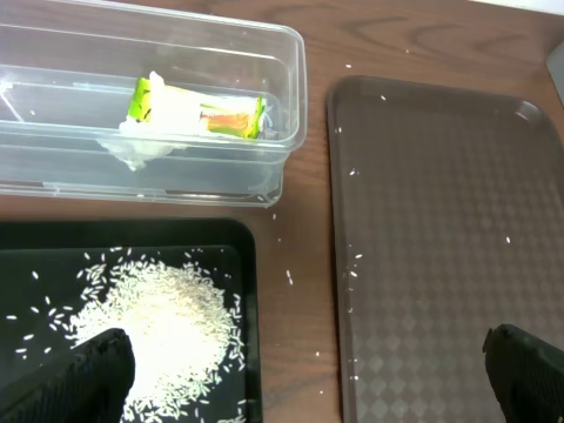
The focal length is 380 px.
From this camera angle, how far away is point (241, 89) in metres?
0.418

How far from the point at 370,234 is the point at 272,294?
0.116 meters

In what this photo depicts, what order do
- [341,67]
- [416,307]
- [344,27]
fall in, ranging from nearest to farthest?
1. [416,307]
2. [341,67]
3. [344,27]

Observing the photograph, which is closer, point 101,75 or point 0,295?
point 0,295

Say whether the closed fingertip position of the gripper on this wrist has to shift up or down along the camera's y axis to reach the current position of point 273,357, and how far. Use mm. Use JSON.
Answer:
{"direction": "down", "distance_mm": 90}

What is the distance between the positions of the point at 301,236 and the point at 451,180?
19.0cm

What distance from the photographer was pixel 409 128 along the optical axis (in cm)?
44.5

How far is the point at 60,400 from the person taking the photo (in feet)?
0.236

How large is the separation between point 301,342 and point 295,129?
0.595 feet

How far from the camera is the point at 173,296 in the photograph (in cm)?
33.0

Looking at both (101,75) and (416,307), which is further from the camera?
(101,75)

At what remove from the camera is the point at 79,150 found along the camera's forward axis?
11.94 inches

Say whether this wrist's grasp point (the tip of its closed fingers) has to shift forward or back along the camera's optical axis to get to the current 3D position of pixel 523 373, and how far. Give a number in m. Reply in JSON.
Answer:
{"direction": "back", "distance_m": 0.018}

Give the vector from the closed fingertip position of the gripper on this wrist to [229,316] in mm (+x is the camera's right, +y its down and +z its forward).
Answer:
(-49, 56, 235)

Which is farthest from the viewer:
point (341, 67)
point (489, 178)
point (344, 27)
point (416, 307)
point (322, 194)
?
point (344, 27)

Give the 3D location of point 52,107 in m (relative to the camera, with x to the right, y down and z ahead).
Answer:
(-0.233, -0.106, 0.402)

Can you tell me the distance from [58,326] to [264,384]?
0.561ft

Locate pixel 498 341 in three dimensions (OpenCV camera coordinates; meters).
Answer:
(0.052, 0.031, 0.088)

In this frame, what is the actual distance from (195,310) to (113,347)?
0.811 ft

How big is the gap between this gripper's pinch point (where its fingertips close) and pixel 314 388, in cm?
25.1

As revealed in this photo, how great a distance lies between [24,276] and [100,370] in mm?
296

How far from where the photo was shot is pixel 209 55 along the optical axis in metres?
0.372

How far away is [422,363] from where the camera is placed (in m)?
0.333

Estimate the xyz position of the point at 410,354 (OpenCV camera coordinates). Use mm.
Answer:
(116, 129, 335)

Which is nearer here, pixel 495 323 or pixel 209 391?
pixel 209 391

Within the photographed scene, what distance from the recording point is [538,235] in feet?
1.329

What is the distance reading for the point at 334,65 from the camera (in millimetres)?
477
